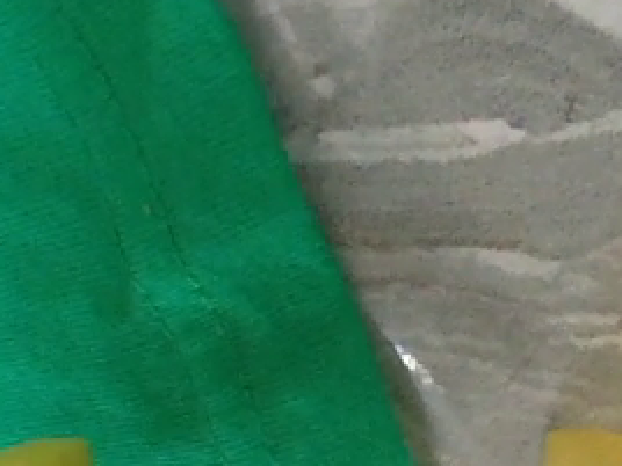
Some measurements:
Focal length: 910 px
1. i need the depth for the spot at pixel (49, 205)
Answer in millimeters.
Maybe 93mm.
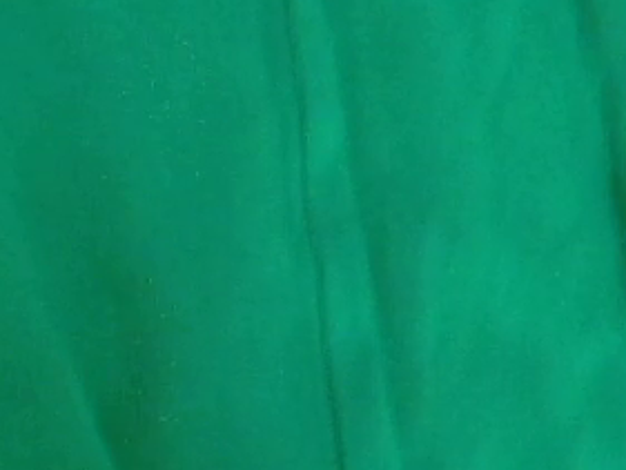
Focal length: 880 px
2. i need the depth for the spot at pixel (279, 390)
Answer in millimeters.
Maybe 134mm.
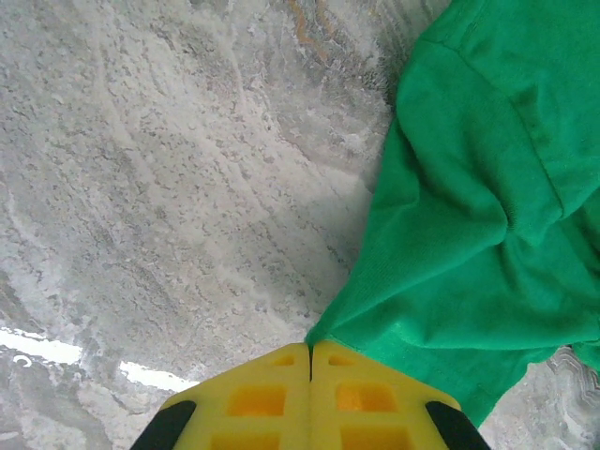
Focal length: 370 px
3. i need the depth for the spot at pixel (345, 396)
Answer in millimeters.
Maybe 70mm.
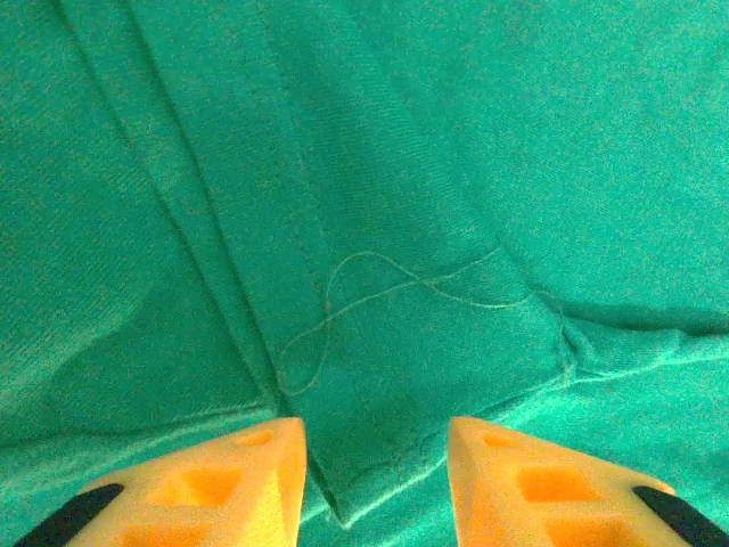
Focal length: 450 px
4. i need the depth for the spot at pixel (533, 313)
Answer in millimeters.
Maybe 121mm.
